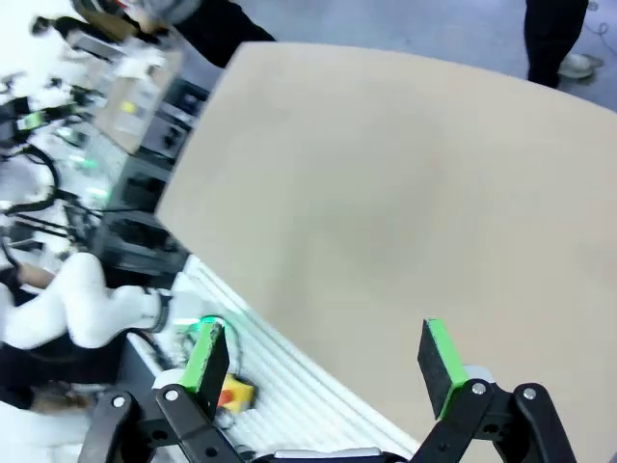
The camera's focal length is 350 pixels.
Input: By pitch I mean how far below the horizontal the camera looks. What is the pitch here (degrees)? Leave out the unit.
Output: 52
